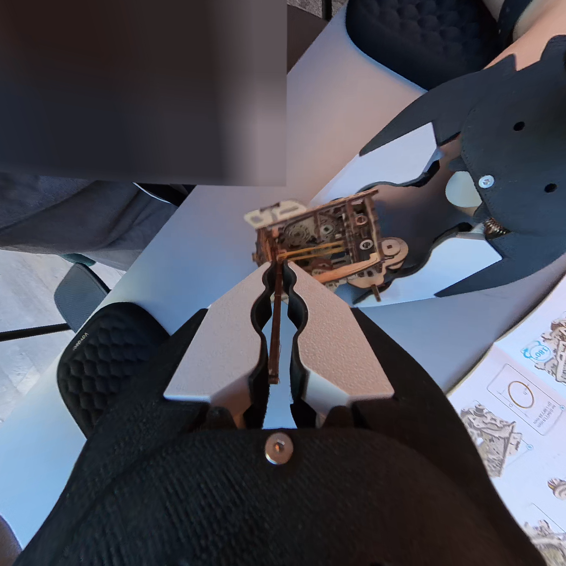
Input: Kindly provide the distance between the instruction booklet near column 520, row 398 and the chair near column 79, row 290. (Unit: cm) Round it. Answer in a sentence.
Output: Between the instruction booklet near column 520, row 398 and the chair near column 79, row 290, the distance is 60 centimetres.
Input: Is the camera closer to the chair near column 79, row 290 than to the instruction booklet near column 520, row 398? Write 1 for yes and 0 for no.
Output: 0
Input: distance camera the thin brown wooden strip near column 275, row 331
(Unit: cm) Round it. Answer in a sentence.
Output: The thin brown wooden strip near column 275, row 331 lies at roughly 11 centimetres from the camera.
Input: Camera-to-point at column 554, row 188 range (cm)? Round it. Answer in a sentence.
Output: The camera's distance to the point at column 554, row 188 comes out to 11 centimetres.
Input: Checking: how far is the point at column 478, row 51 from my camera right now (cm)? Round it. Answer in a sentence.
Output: The z-distance from the camera to the point at column 478, row 51 is 19 centimetres.
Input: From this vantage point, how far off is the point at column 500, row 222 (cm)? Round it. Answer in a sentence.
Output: The range from the camera to the point at column 500, row 222 is 12 centimetres.
